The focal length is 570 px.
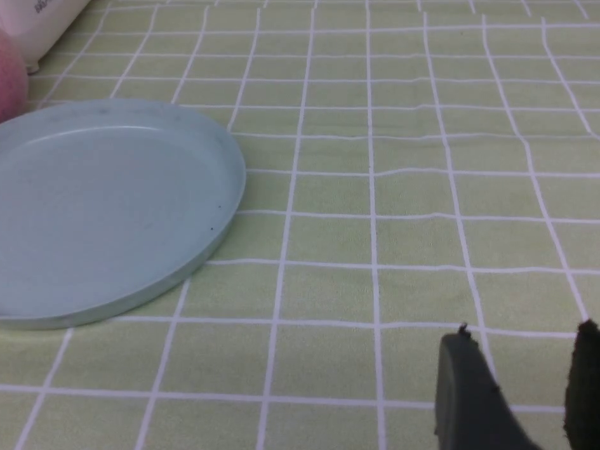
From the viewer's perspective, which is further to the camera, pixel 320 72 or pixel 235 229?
pixel 320 72

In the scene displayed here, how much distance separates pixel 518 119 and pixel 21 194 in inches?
12.74

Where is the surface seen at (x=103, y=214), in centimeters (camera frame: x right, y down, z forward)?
(-11.2, -0.6, 32.9)

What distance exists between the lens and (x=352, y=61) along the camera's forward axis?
46.7cm

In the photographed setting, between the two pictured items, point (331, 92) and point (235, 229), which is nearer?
point (235, 229)

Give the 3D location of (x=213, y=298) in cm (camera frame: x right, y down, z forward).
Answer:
(-4.3, 3.6, 28.4)

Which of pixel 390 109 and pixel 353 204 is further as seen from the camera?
pixel 390 109

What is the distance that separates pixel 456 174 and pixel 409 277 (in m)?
0.093

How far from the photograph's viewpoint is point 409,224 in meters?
0.320

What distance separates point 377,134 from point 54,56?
11.40 inches

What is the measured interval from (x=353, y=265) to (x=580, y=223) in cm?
12.9

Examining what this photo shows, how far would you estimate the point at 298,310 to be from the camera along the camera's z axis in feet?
0.907

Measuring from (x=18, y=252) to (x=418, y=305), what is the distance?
21.1 cm

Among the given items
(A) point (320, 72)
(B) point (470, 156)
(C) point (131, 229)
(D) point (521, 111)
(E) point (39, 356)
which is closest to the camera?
(E) point (39, 356)

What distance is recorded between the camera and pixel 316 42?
49.4cm

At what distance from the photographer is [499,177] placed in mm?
349

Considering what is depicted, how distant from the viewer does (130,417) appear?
0.238m

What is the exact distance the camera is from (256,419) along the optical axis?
23.5cm

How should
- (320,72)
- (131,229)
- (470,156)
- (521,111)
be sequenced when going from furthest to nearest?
(320,72) → (521,111) → (470,156) → (131,229)

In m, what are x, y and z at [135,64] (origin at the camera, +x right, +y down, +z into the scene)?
(-0.134, -0.131, 0.475)

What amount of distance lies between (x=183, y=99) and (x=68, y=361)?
23.1 centimetres

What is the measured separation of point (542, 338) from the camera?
0.854 ft

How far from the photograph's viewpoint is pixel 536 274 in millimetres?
290
